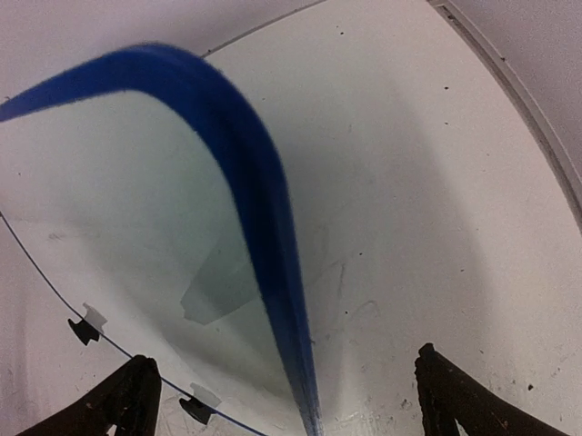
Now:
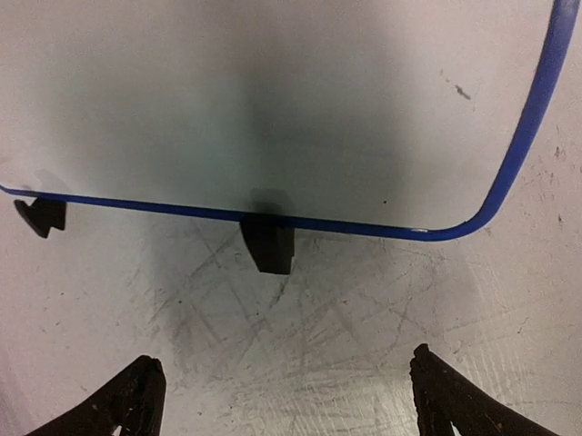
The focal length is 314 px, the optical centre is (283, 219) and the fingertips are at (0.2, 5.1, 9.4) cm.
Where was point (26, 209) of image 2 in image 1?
[75, 324]
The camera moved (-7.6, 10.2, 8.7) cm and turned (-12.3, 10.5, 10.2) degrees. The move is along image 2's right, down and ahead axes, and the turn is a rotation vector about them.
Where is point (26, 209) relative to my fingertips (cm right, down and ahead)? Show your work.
Same point in image 1: (75, 324)
Lens distortion: too large to triangulate
Estimated depth ≈ 15.0 cm
Right of the camera ≈ -16.0 cm
Down from the camera ≈ -0.6 cm
From the fingertips = (right, down, depth) - fingertips = (-16.0, -0.6, 15.0) - (0.2, 5.1, 9.4) = (-16.2, -5.7, 5.6) cm
Between the fingers? no
